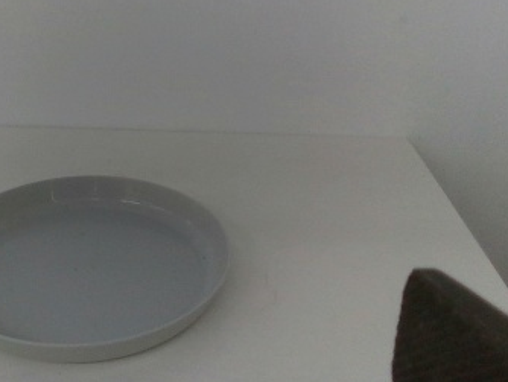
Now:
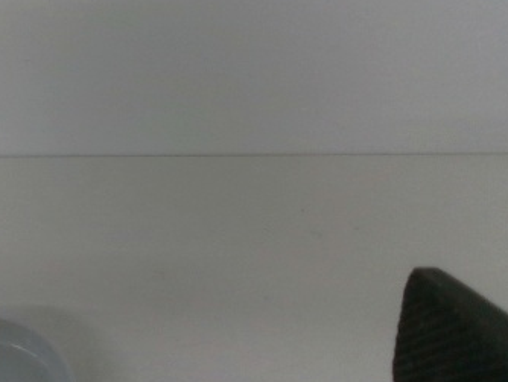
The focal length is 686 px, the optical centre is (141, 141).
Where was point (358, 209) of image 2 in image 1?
[158, 161]
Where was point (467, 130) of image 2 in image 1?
[258, 106]
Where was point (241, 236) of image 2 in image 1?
[43, 173]
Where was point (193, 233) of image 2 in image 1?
out of view
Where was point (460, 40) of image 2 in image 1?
[247, 10]
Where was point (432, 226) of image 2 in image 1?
[223, 172]
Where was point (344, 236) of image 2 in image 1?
[142, 175]
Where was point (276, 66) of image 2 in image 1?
[90, 25]
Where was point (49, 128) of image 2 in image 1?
out of view
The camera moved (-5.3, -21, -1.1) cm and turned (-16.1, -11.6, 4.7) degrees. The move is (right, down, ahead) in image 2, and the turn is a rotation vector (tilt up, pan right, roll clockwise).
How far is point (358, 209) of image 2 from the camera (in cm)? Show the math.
Same point in image 1: (158, 161)
Lens distortion: small
Without the rotation = (158, 161) rotated by (16.1, 11.6, -4.7) degrees = (297, -46)
Parallax in y = -46 − 209 = -255 px
Pixels from centre = -46 − 141 = -187 px
Depth = (focal length × move down − pixels from centre × move ahead) / parallax = (686 × (-21) − (-187) × (-1.1)) / (-255) = (-14406 − 205.7) / (-255) = -14611.7 / (-255) = 57.3 cm
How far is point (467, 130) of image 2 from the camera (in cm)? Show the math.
Same point in image 1: (258, 106)
Lens distortion: small
Without the rotation = (258, 106) rotated by (16.1, 11.6, -4.7) degrees = (409, -122)
Parallax in y = -122 − 130 = -252 px
Pixels from centre = -122 − 141 = -263 px
Depth = (focal length × move down − pixels from centre × move ahead) / parallax = (686 × (-21) − (-263) × (-1.1)) / (-252) = (-14406 − 289.3) / (-252) = -14695.3 / (-252) = 58.3 cm
